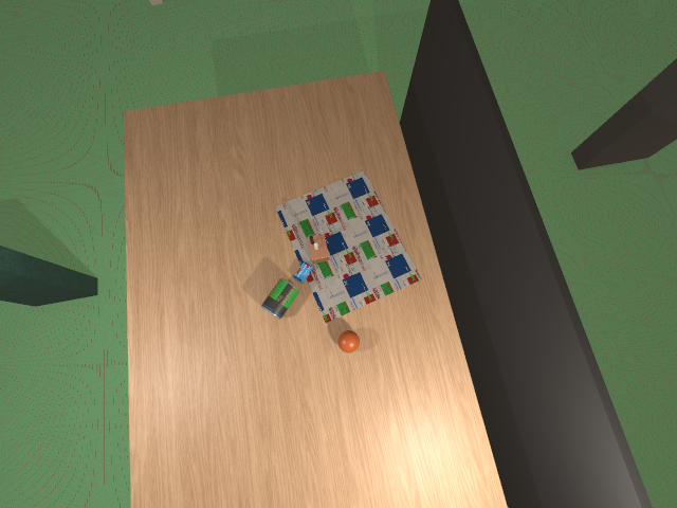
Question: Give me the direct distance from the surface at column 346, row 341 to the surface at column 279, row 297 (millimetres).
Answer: 238

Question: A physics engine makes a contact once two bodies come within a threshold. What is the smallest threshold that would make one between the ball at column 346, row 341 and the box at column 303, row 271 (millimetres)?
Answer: 202

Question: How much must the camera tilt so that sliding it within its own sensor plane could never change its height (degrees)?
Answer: 17

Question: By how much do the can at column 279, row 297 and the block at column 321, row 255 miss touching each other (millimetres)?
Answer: 99

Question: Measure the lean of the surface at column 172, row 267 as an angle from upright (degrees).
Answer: 90

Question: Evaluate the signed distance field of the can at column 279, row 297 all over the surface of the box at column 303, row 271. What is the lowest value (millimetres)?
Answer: 24

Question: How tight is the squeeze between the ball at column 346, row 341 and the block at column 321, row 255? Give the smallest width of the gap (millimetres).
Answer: 239

